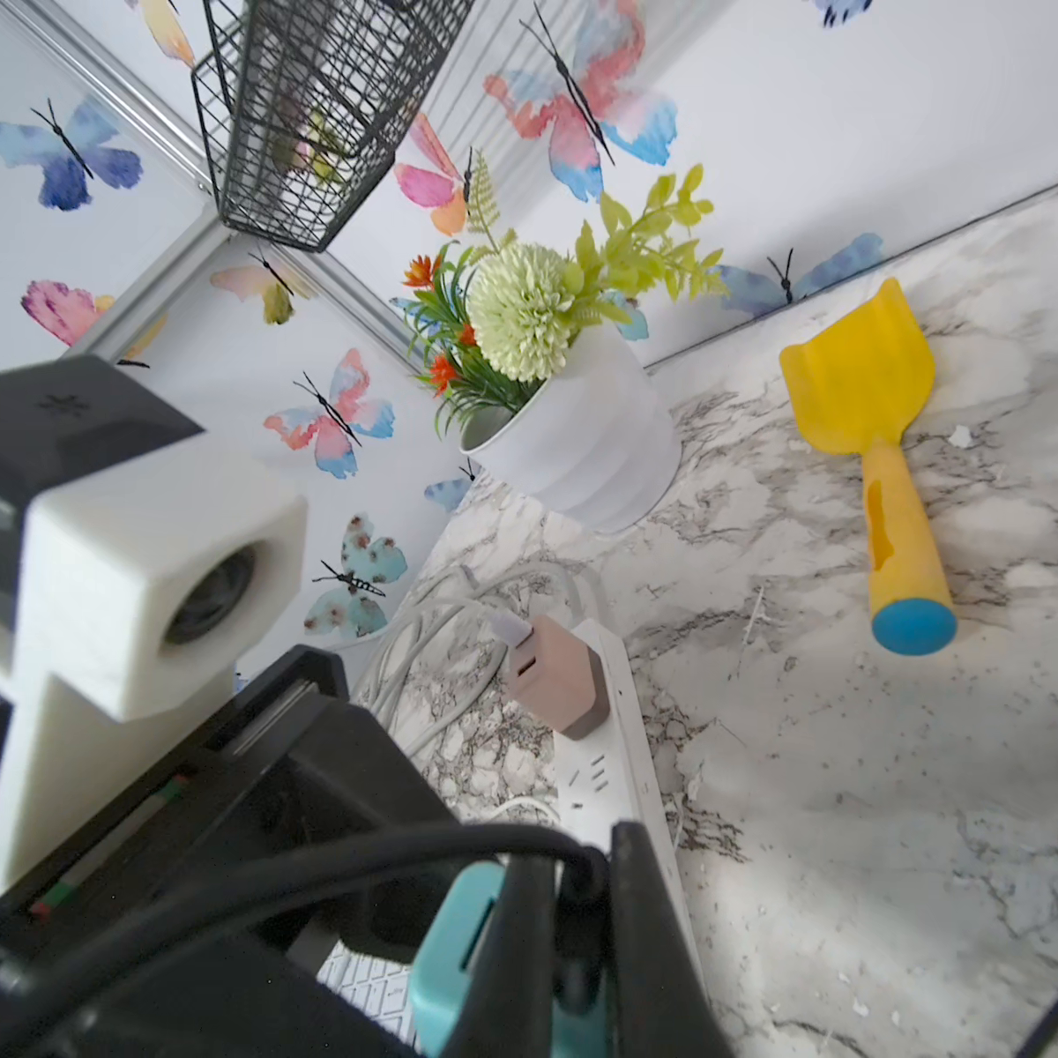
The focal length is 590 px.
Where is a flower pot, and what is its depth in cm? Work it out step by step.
Location: (588, 450)
Edge pixels: (523, 493), (655, 391)
Apparent span = √((655 − 523)² + (493 − 391)²) = 167 px
True span ≈ 10.6 cm
Distance from the camera = focal length × true span / apparent span = 590 × 10.6 / 167 = 37.4 cm
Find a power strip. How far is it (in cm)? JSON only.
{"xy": [605, 769], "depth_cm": 26.7}
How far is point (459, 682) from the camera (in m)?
0.47
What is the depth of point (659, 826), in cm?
25.1
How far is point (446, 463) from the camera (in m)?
0.82
